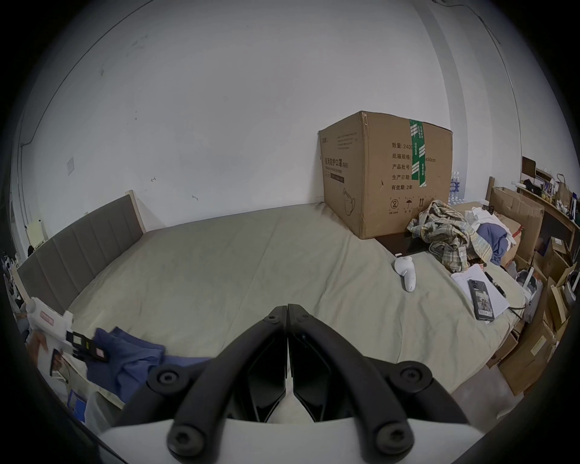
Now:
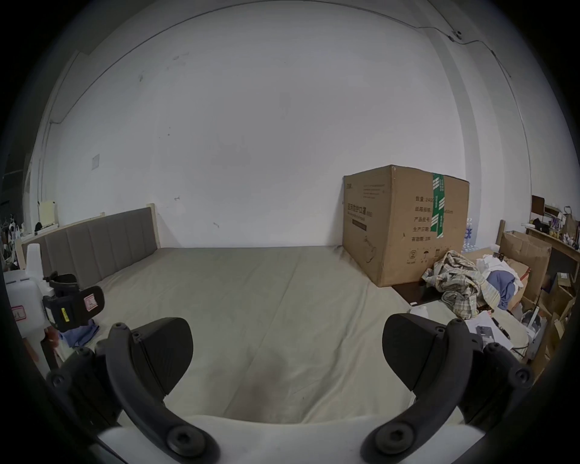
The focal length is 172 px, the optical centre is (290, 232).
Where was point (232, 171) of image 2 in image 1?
[203, 141]
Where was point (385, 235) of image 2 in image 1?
[362, 184]
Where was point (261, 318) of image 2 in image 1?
[240, 280]
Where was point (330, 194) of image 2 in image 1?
[306, 151]
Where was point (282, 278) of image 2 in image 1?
[262, 239]
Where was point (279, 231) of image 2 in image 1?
[258, 194]
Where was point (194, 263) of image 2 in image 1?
[178, 239]
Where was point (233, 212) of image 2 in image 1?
[209, 182]
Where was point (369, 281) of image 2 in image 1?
[352, 233]
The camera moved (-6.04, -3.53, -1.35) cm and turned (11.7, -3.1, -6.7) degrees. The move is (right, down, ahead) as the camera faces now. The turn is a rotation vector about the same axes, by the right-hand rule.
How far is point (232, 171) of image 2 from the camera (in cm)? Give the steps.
Same point in image 1: (203, 141)
Lens distortion: too large to triangulate
Depth ≈ 111.1 cm
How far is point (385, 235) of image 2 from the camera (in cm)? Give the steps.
Same point in image 1: (362, 184)
Lens distortion: too large to triangulate
Depth ≈ 61.9 cm
